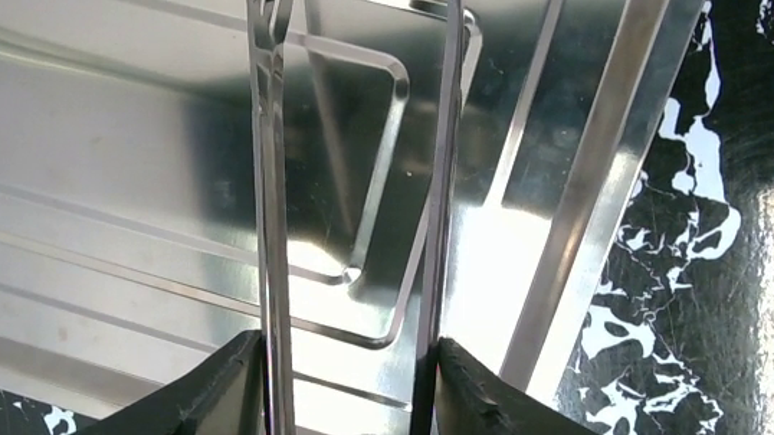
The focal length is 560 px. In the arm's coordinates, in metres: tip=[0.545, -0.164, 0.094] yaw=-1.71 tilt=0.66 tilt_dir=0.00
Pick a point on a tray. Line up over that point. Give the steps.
Tray: pixel (75, 236)
Where the gripper would land: (374, 287)
Gap right in the image ≈ -0.128 m
Gap up in the image ≈ 0.017 m
Image right, in the arm's axes = (cos(yaw), sin(yaw)) = (cos(-1.71), sin(-1.71)) = (-0.139, -0.990)
Image up, in the arm's axes = (-sin(yaw), cos(yaw)) = (0.990, -0.139)
Move = gap right × image right + gap up × image up = -0.128 × (-0.139, -0.990) + 0.017 × (0.990, -0.139) = (0.035, 0.124) m
New position = tip + move = (0.545, -0.164) + (0.035, 0.124) = (0.580, -0.040) m
Distance to move = √(0.035² + 0.124²) = 0.129 m
Lined up to begin with (within 0.02 m)? 0.129 ≥ 0.02, so no
